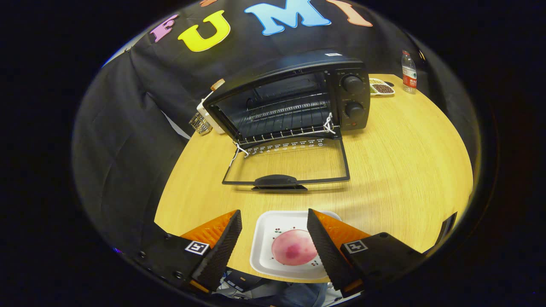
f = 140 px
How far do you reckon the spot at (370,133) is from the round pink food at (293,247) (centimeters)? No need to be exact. I get 30 centimeters.
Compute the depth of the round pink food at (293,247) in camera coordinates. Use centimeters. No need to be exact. 18 centimeters.
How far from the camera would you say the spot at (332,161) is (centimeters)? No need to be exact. 26 centimeters from the camera.
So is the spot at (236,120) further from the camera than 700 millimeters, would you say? No
